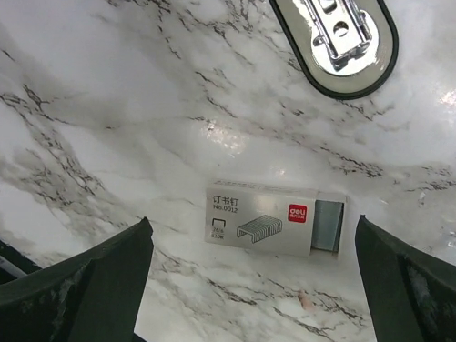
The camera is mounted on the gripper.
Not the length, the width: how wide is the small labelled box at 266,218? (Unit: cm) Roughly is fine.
3 centimetres
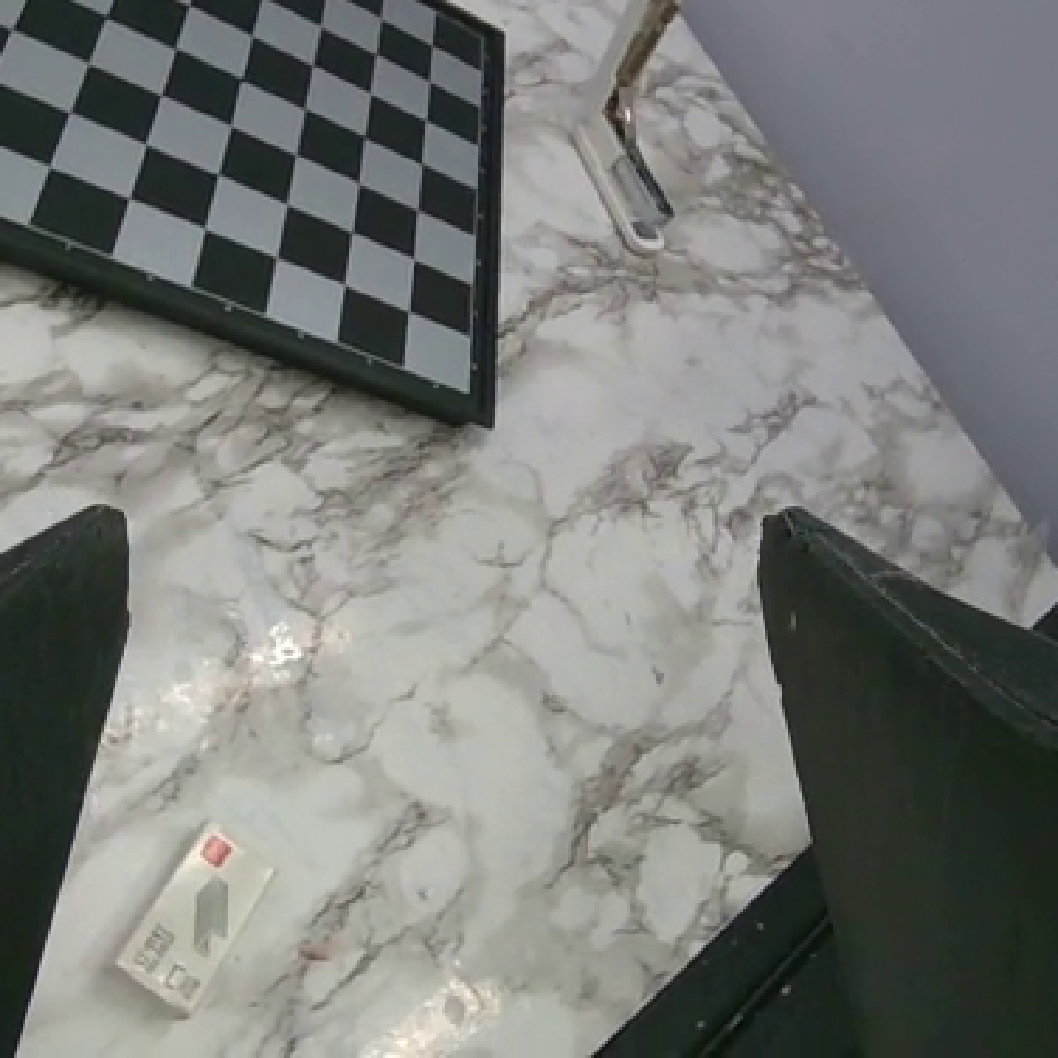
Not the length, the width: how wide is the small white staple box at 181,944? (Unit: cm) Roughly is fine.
3 centimetres
